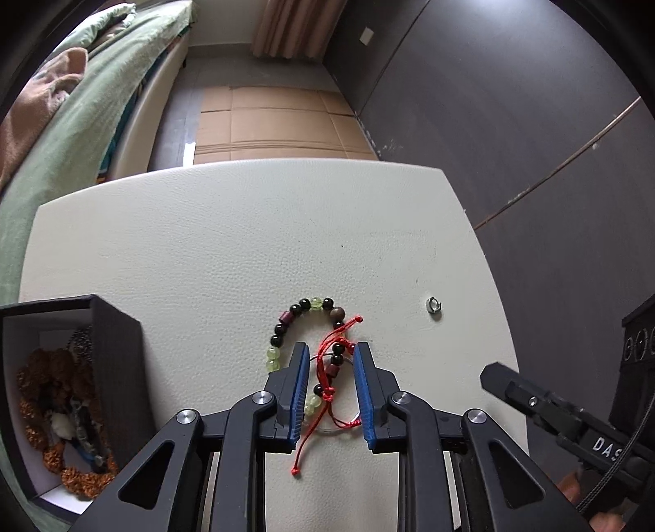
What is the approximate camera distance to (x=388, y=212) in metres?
0.20

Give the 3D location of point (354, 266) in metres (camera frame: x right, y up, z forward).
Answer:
(0.018, 0.012, 0.176)

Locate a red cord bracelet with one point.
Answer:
(333, 339)

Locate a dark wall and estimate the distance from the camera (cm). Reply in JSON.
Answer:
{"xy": [511, 123], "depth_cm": 38.0}

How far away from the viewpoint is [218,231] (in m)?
0.15

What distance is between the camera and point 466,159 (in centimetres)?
54.0

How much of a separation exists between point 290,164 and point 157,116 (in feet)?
2.38

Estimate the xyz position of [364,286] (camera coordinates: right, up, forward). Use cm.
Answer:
(2.4, -0.1, 17.4)

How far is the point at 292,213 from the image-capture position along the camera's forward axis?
0.574ft

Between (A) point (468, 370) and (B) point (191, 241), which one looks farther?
(A) point (468, 370)

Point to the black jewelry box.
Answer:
[110,368]

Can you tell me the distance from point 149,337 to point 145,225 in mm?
77

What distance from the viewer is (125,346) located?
0.298 ft

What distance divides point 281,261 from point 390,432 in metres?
0.12

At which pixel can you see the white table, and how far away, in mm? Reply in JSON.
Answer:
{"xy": [229, 245], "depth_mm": 153}

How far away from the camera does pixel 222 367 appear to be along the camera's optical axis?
12.8cm

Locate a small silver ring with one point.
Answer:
(434, 304)

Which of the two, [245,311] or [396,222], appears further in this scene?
[396,222]

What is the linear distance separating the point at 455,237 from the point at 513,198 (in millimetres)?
407

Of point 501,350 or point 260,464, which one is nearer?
point 260,464

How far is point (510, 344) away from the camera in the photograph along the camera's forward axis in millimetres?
199

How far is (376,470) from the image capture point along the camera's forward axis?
0.13 meters
